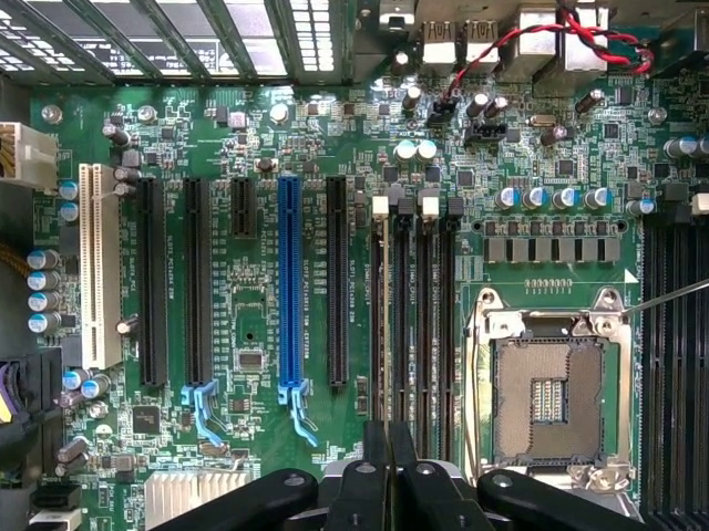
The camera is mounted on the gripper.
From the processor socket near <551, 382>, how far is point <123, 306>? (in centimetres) 19.7 centimetres
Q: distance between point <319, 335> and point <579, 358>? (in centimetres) 12.0 centimetres
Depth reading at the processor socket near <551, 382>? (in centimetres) 19.9 centimetres
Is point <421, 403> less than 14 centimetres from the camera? nope
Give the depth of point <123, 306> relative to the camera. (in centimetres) 19.5 centimetres
